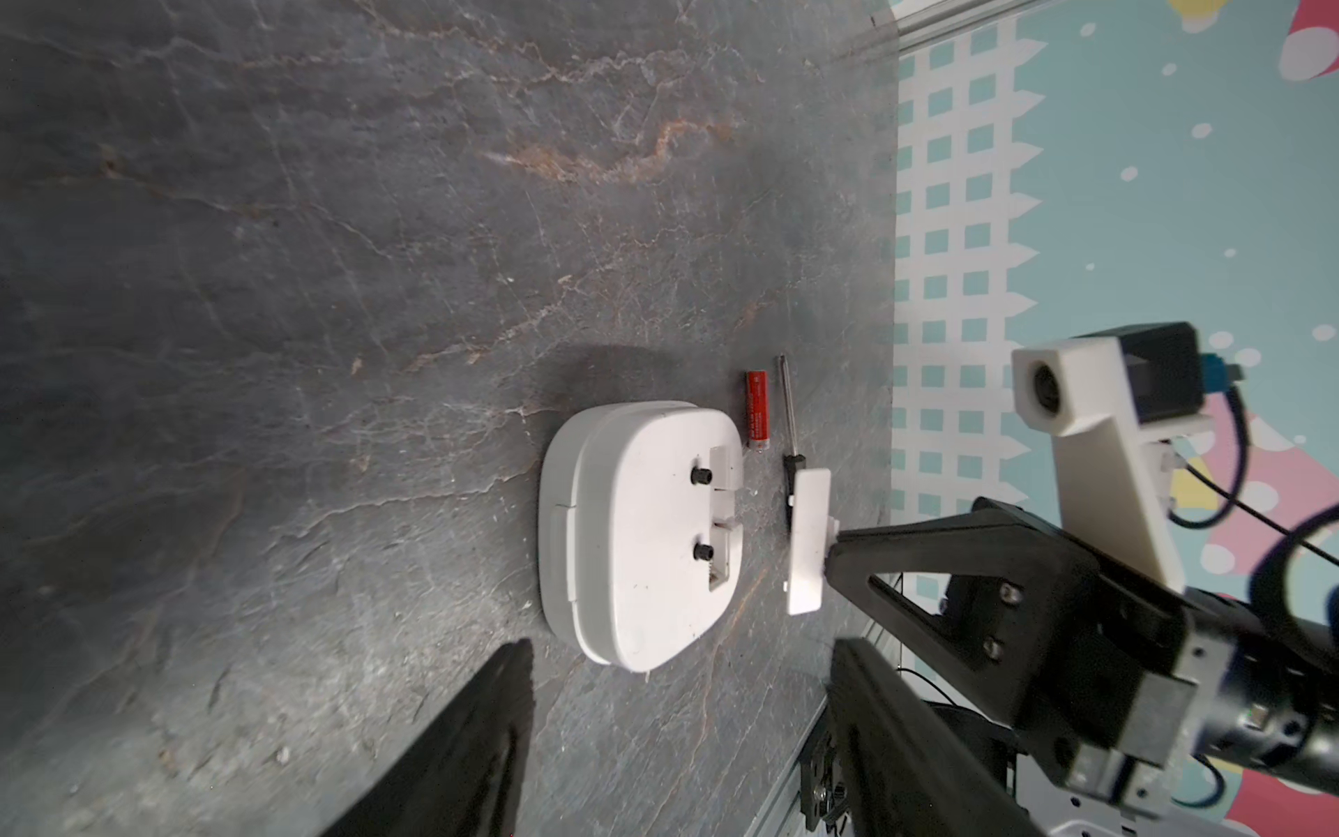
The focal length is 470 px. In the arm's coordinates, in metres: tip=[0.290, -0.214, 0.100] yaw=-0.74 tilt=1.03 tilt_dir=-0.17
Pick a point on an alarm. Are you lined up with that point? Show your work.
Alarm: pixel (630, 529)
Spot straight below the gripper: (446, 582)
Error right in the image ≈ 0.042 m
Error up in the image ≈ 0.013 m
Image right, in the arm's axes = (cos(yaw), sin(yaw)) = (cos(-0.74), sin(-0.74)) = (0.738, -0.674)
Image up, in the arm's axes = (-sin(yaw), cos(yaw)) = (0.674, 0.738)
Move = error right * image right + error up * image up = 0.042 * (0.738, -0.674) + 0.013 * (0.674, 0.738) = (0.040, -0.019) m
New position = tip + move = (0.290, -0.214) + (0.040, -0.019) = (0.330, -0.233) m
Length of the move = sqrt(0.040^2 + (-0.019)^2) = 0.044 m
Lined up (within 0.02 m)? 0.044 >= 0.02, so no
